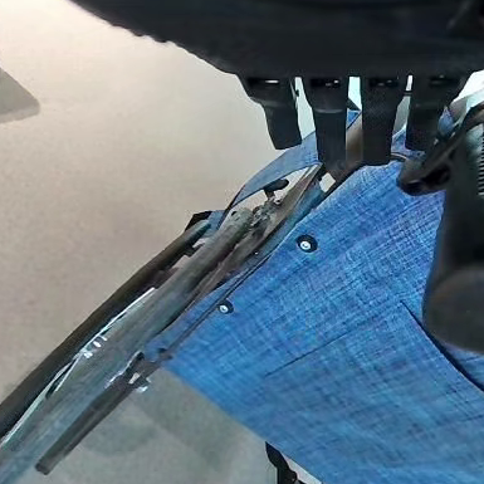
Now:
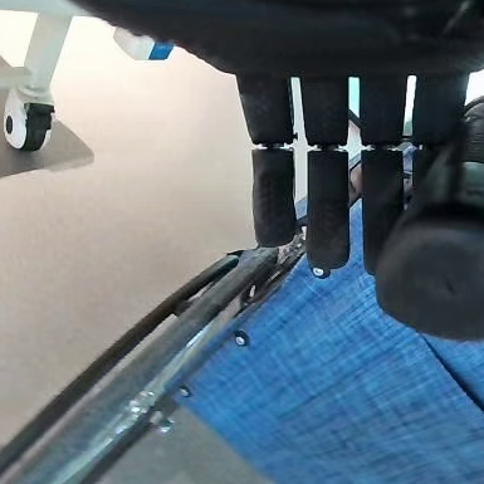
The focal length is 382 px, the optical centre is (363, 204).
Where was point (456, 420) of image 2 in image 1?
[433, 377]
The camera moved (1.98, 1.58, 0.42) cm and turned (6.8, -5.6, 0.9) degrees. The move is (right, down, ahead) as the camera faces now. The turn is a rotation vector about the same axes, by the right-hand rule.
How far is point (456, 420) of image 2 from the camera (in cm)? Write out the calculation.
Same point in image 1: (433, 377)
Lens distortion: small
With the camera's turn undone = (433, 377) rotated by (-6.8, 5.6, -0.9) degrees = (482, 439)
Shift in x = 482 - 456 = 26 px
Pixels from centre = 482 - 363 = 119 px
Depth = (focal length * move right - pixels from centre * move ahead) / shift = (382 * 1.98 - 119 * 0.42) / 26 = (756.36 - 49.98) / 26 = 706.38 / 26 = 27.2 cm
